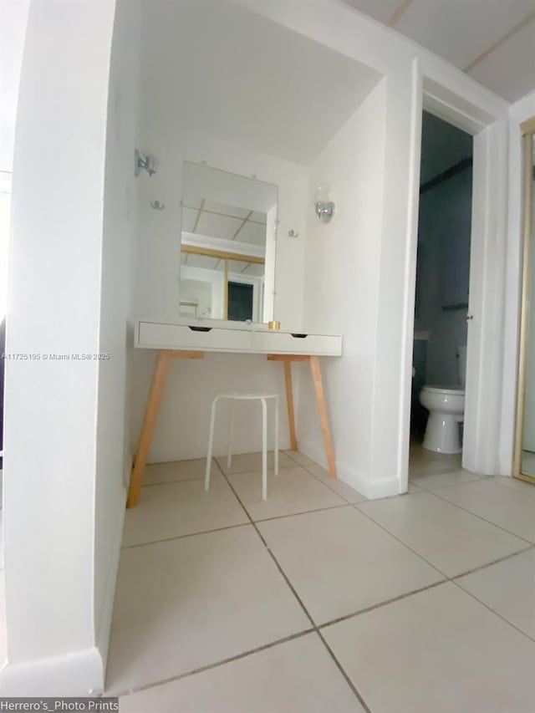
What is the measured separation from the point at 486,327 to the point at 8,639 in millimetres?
2109

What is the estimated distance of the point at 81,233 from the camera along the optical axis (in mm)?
489

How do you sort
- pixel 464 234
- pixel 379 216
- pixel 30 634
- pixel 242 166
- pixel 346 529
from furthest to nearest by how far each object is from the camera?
pixel 464 234
pixel 242 166
pixel 379 216
pixel 346 529
pixel 30 634

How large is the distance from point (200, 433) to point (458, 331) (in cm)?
230

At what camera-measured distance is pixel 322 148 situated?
170 centimetres

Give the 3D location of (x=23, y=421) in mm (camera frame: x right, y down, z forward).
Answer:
(-403, 108, 468)

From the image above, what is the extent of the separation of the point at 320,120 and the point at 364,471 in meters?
1.80

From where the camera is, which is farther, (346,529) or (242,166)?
(242,166)

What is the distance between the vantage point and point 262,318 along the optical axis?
1.79 m

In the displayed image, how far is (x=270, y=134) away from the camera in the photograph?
1.61 m

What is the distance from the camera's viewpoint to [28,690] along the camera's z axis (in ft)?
1.55

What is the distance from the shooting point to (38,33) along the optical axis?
47cm

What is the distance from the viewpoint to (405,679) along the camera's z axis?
54 cm

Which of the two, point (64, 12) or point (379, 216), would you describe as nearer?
point (64, 12)

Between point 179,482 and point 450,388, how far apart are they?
1831 mm

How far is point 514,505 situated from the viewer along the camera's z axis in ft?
4.11

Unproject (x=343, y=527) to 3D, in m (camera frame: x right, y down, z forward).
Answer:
(0.28, 0.62, 1.03)

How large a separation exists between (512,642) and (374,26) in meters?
2.15

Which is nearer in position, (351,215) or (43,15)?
(43,15)

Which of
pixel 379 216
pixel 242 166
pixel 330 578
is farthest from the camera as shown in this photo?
pixel 242 166

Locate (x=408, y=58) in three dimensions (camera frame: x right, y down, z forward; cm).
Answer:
(64, -136, 129)

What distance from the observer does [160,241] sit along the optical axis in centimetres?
155

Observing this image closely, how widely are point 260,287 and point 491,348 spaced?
1.39 m
